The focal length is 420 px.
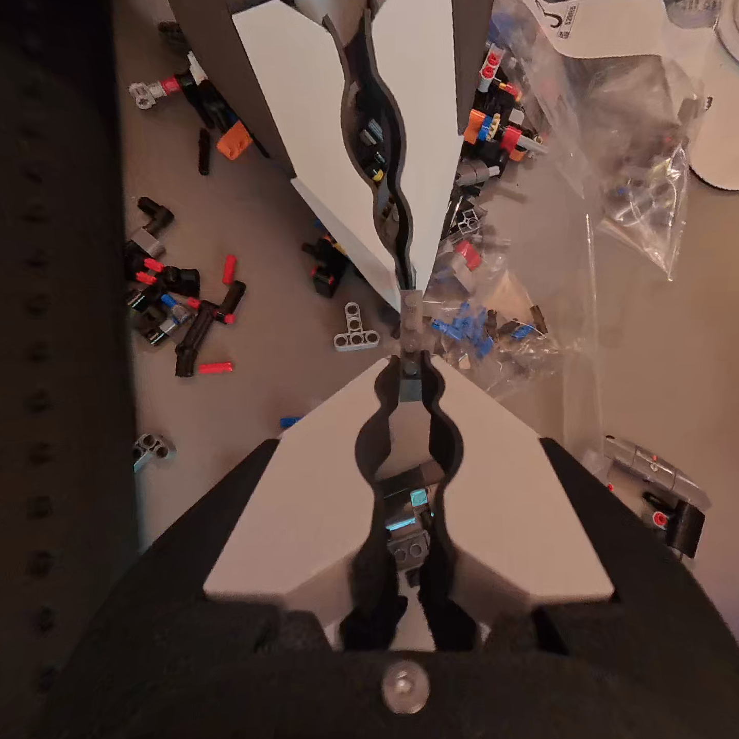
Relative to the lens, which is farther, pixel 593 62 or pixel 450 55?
pixel 593 62

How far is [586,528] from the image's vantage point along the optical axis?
0.068 meters

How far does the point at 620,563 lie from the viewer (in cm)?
6.2

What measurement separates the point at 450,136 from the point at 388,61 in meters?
0.028

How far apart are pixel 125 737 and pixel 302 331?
18.8 cm

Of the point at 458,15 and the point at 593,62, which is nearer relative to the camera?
the point at 458,15

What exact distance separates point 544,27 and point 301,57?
18.3 centimetres

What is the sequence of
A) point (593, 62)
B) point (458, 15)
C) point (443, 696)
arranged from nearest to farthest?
point (443, 696) → point (458, 15) → point (593, 62)

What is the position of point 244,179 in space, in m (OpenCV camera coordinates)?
(-0.065, -0.101, 0.242)

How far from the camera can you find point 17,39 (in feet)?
0.757

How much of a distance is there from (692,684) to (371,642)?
17.3cm

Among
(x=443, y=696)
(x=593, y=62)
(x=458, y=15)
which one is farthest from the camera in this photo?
(x=593, y=62)

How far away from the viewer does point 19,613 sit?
171 millimetres

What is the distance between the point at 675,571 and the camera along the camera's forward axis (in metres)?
0.060

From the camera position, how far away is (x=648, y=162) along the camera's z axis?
0.747ft

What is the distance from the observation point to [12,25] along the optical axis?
23.2cm

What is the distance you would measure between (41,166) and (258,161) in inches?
3.81

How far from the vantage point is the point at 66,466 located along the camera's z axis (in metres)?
0.184

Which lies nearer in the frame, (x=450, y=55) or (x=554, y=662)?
(x=554, y=662)

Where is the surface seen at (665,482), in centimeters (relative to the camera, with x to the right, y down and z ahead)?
(15.2, 5.8, 19.4)

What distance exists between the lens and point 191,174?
0.794ft

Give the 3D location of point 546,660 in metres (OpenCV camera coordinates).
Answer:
(0.022, 0.036, 0.047)

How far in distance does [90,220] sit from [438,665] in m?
0.241
